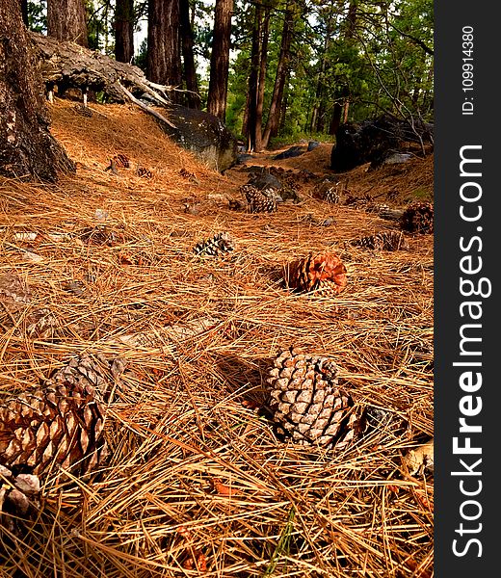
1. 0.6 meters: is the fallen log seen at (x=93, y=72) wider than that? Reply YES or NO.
NO
